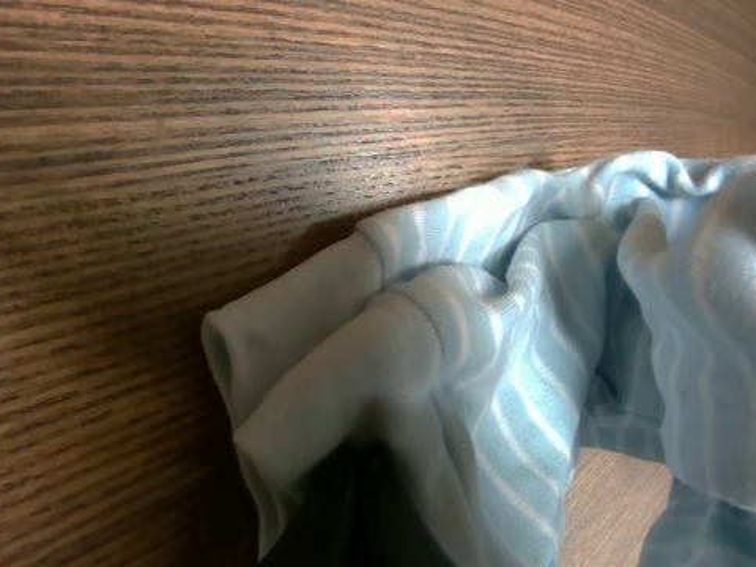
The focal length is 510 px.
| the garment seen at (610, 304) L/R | right |
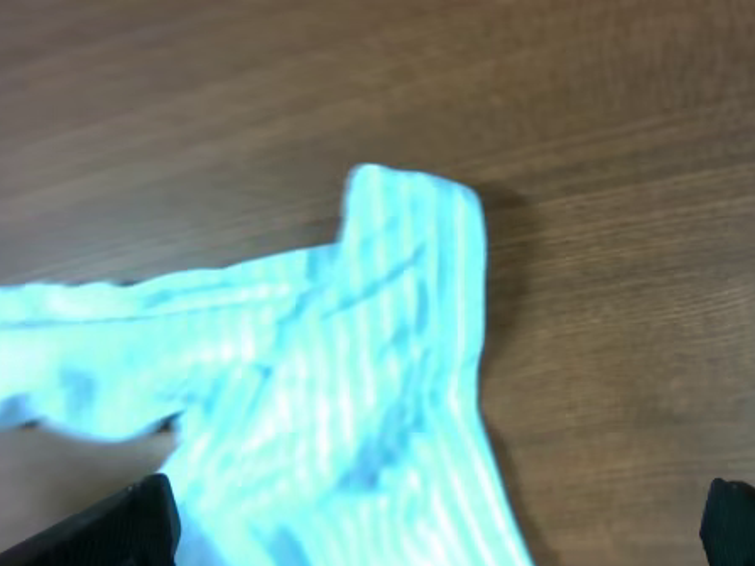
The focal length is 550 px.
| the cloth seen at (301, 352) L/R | left |
